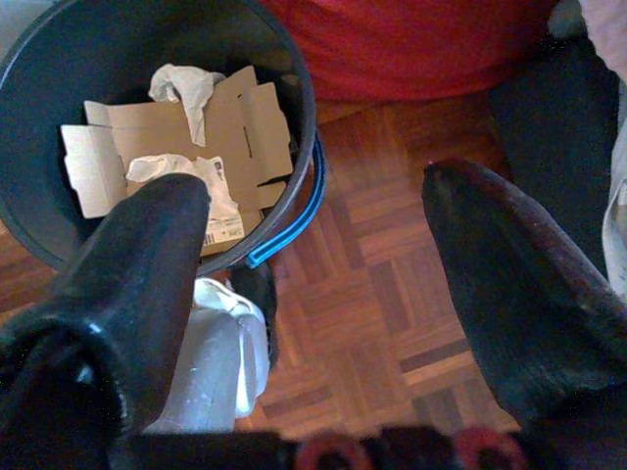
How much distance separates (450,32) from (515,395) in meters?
0.46

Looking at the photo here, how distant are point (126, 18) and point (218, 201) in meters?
0.22

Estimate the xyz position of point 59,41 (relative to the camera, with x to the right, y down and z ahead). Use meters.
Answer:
(-0.263, -0.197, 0.403)

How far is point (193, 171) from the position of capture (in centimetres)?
51.6

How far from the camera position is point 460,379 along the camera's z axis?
27.59 inches

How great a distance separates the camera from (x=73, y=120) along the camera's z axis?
0.46 meters

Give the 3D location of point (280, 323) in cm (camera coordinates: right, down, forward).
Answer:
(-5.8, 15.9, 68.3)

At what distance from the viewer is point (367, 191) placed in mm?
670

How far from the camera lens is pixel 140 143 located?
0.50m

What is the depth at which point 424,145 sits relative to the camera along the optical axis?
66.0cm

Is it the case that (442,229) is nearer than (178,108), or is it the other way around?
(442,229)

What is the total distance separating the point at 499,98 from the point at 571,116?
15.9cm

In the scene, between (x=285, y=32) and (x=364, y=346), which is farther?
(x=364, y=346)

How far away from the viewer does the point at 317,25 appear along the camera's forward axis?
1.307 feet

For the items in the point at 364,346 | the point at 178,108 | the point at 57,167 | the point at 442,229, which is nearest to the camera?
the point at 442,229

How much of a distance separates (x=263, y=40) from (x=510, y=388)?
1.381 feet

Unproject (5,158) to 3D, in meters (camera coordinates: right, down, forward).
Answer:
(-0.304, -0.073, 0.385)

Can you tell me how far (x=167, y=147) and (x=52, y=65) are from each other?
0.15 m

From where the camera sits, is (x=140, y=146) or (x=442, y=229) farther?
(x=140, y=146)

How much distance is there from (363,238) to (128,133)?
393 millimetres

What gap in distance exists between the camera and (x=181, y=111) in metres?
0.52

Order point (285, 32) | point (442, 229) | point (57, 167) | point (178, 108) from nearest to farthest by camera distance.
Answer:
point (442, 229) → point (285, 32) → point (57, 167) → point (178, 108)

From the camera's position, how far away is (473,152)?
66.0cm
